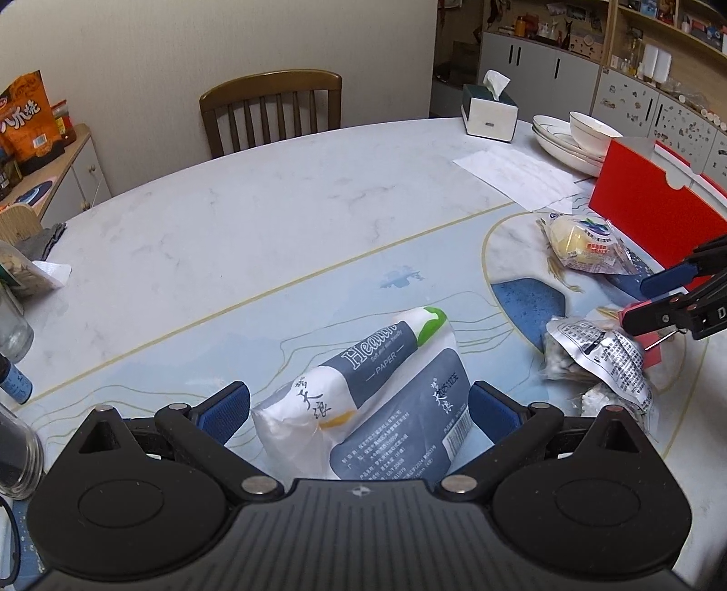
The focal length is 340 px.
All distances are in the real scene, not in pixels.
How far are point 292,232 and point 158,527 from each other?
0.296m

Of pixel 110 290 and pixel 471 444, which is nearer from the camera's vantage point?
pixel 471 444

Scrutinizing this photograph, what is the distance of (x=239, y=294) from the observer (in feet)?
0.850

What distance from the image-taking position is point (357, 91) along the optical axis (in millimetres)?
1087

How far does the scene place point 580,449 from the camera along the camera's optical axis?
0.208 feet

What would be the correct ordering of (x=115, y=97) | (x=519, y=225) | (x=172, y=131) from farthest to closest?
(x=172, y=131)
(x=115, y=97)
(x=519, y=225)

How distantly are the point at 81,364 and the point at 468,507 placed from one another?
29.1cm

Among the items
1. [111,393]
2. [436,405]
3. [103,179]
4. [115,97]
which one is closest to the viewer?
[436,405]

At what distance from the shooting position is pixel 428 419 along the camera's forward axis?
15.7 cm

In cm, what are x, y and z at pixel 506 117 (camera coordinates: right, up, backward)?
(25.3, 31.9, -48.5)

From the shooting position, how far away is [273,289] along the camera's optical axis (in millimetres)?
264

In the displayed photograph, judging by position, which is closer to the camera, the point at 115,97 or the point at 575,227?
the point at 575,227

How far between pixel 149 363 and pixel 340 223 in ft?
0.698

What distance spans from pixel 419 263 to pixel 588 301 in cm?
16.3

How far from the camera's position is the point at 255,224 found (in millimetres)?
326

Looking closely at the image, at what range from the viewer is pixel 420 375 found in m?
0.166

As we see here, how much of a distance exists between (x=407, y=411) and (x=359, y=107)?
4.148 feet

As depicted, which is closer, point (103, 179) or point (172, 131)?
point (103, 179)

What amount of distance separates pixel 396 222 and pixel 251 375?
20.3cm

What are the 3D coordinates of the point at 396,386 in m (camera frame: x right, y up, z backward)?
(0.017, -0.039, -0.157)

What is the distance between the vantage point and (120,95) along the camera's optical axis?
26.36 inches

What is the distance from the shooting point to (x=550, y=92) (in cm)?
168.6

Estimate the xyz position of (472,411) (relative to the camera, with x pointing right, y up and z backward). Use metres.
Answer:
(0.046, -0.044, -0.129)
